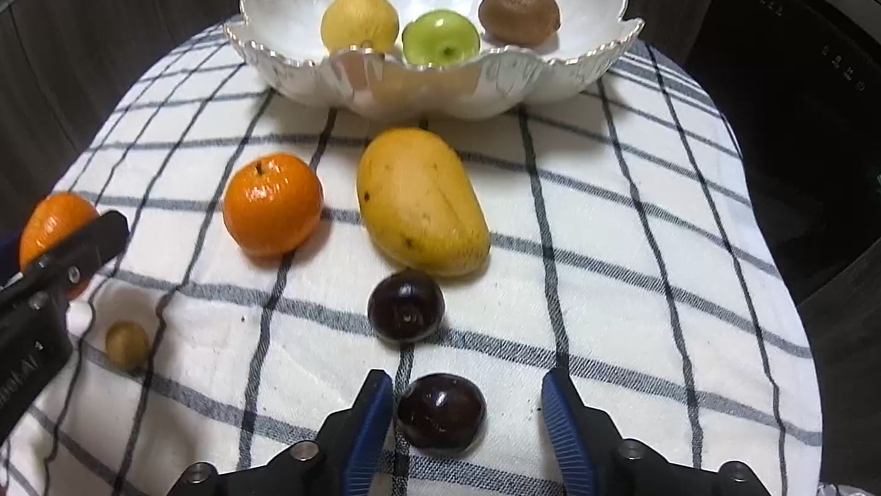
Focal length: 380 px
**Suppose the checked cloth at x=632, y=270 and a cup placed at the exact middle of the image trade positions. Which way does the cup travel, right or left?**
Right.

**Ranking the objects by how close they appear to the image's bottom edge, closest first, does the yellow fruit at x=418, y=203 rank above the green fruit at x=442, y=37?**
Yes.

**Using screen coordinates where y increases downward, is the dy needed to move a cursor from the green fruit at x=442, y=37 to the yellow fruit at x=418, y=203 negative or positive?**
Positive.

